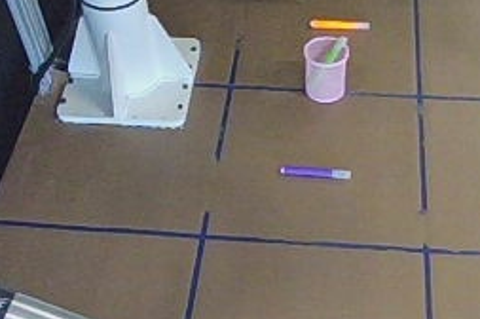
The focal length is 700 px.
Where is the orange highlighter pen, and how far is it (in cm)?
(317, 23), 160.3 cm
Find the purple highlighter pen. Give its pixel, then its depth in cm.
(334, 173), 133.8 cm
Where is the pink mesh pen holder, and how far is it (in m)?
(327, 84), 1.439 m
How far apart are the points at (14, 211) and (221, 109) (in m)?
0.455
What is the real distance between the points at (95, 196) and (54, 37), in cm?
36.1
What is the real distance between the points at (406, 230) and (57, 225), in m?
0.631
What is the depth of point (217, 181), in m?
1.332
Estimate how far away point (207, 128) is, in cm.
140.8
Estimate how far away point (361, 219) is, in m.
1.280
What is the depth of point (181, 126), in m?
1.409
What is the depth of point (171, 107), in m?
1.423
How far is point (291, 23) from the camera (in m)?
1.606
